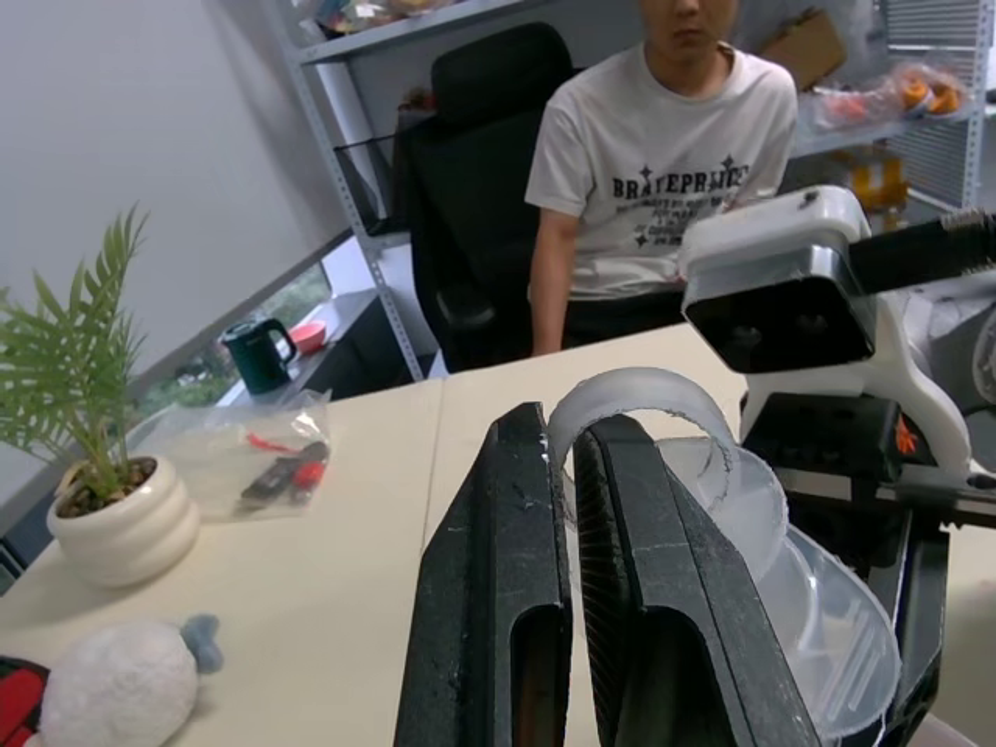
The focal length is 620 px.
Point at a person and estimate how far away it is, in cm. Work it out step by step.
Location: (662, 156)
Opposite edges: (533, 322), (733, 49)
Span in the image = sqrt((733 - 533)**2 + (322 - 49)**2) = 338 px
Real span ~ 56.5 cm
Distance = focal length * real span / span in the image = 620 * 56.5 / 338 = 103.6 cm
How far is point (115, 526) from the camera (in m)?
0.454
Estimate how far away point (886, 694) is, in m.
0.101
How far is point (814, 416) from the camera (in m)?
0.175
